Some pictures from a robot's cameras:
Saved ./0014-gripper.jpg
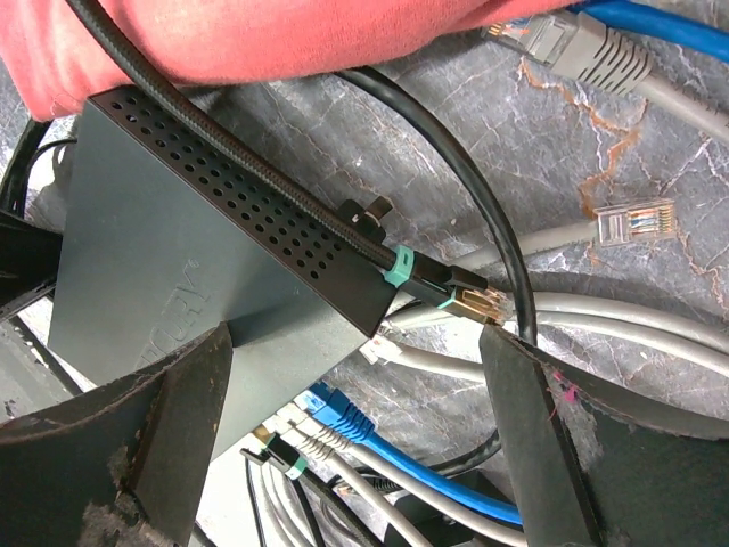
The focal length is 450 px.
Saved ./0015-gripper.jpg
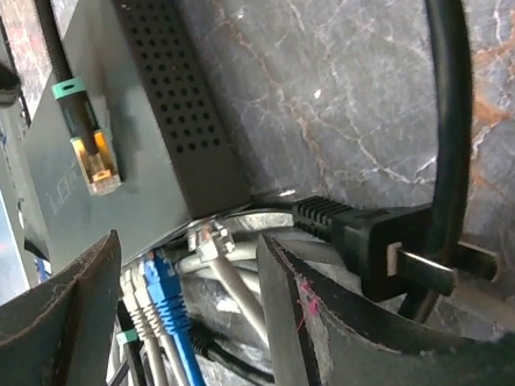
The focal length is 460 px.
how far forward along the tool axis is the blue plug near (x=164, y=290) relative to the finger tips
0.7cm

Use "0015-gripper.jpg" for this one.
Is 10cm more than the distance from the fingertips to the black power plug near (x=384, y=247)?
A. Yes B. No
A. Yes

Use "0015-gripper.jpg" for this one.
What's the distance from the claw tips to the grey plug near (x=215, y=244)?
0.9cm

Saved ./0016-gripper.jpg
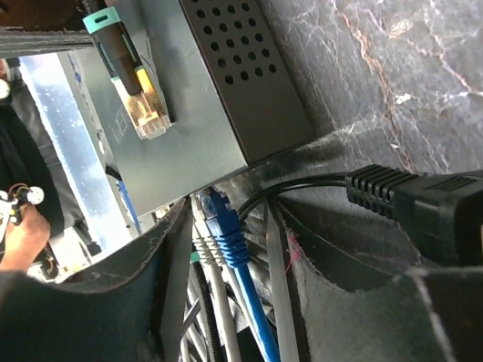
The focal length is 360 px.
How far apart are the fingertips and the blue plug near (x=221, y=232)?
1.1cm

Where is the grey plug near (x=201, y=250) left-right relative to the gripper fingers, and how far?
left 1.3cm

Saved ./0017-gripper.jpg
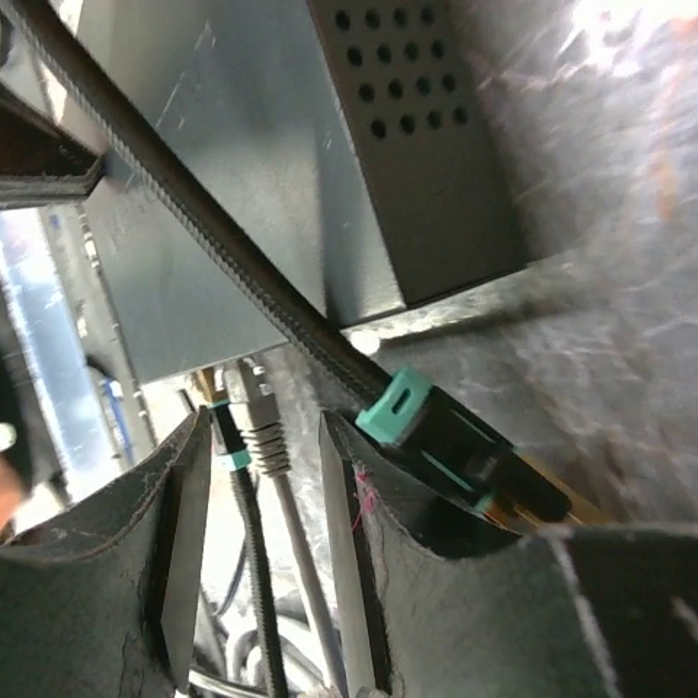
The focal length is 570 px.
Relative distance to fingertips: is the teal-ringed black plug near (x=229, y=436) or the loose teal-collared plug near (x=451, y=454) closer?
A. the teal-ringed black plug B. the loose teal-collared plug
A. the teal-ringed black plug

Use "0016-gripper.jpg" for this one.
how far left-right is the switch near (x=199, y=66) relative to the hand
left 0.7cm

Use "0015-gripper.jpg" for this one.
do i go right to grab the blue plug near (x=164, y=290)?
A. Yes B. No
B. No

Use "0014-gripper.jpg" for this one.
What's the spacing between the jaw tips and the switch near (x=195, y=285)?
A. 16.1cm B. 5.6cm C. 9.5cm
B. 5.6cm

